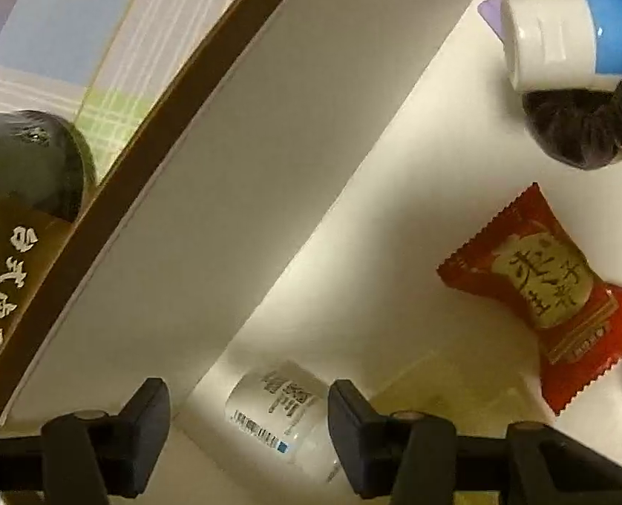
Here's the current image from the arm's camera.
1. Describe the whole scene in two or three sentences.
A gripper with black fingers is positioned over a white-lined compartment with a brown edge. Inside are a small white bottle with a printed label, red wrapped packaging, a fuzzy dark item and a white and blue container. Outside the edge, a dark object and a brown item with pale writing rest on a patterned checked cloth.
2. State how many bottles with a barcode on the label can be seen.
There is one bottle with a visible barcode.
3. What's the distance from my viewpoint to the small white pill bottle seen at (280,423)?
0.217 meters
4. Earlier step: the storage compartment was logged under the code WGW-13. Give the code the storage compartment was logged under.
WGW-13
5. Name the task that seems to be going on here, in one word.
Grasping
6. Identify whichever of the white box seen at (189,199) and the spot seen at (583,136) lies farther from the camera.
The spot seen at (583,136)
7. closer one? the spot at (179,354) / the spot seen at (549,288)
The spot seen at (549,288)
